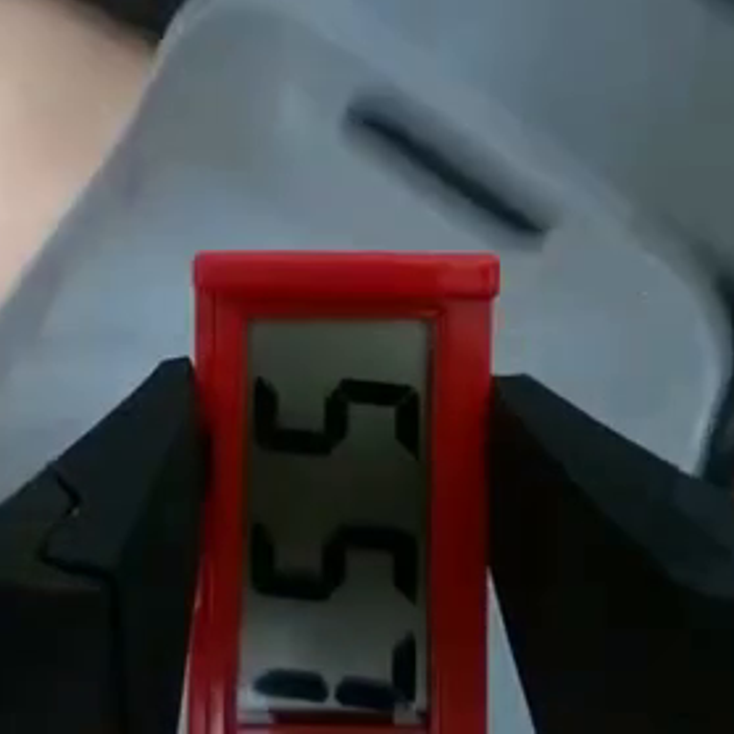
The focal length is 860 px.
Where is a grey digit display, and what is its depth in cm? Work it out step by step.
Pixel: (335, 443)
Edges: (246, 520), (425, 524)
Size in the image = √((425 − 246)² + (524 − 520)²) = 179 px
Actual size ≈ 1.9 cm
Depth = focal length × actual size / size in the image = 860 × 1.9 / 179 = 9.1 cm
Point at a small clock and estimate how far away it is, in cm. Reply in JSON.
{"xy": [340, 335], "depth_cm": 9.6}
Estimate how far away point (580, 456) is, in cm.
7.8
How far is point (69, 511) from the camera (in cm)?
6.7
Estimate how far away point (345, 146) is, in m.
0.21
